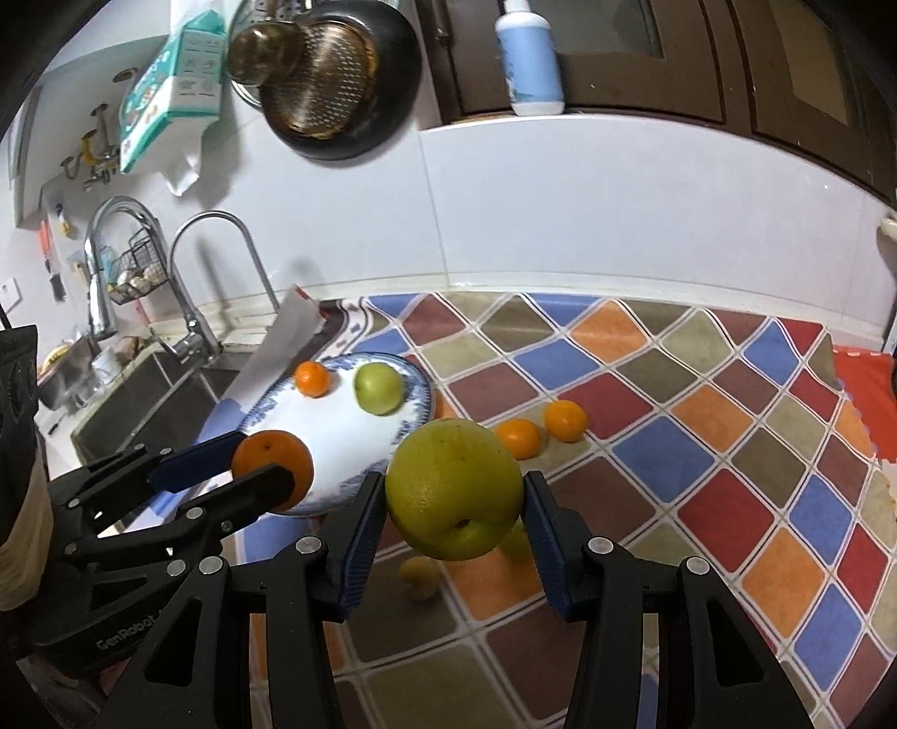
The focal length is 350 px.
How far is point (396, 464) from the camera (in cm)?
11.1
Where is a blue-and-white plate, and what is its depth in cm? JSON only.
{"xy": [350, 441], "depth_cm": 30.5}
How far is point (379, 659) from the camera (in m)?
0.158
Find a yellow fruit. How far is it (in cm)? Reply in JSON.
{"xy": [419, 573], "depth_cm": 18.3}
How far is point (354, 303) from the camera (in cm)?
45.7
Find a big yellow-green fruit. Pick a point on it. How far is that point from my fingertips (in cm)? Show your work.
Where the fingertips would meet: pixel (456, 481), depth ≈ 12.9 cm
Big yellow-green fruit: pixel (453, 479), depth ≈ 10.0 cm
Forward = object depth - fingertip depth = 10.0 - 12.9 = -2.9 cm
Right of the fingertips ≈ -0.1 cm
Down from the fingertips ≈ -0.9 cm
Total distance = sqrt(forward^2 + right^2 + down^2) = sqrt((-2.9)^2 + (-0.1)^2 + (-0.9)^2) = 3.0 cm
